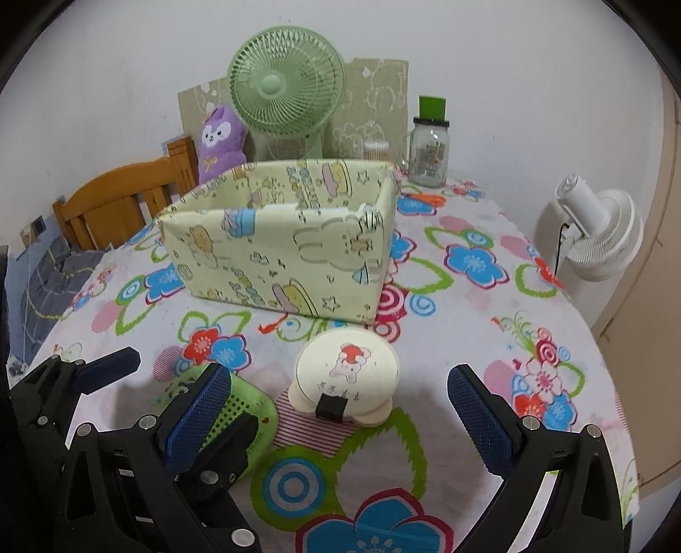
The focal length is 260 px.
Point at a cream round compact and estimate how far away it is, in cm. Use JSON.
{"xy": [346, 374], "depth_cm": 17.0}
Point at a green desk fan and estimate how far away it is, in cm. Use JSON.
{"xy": [284, 84], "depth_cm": 30.3}
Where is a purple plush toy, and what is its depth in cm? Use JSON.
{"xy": [221, 144], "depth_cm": 48.2}
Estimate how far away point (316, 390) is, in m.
0.162
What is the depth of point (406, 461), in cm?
12.9
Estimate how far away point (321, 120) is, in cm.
36.5
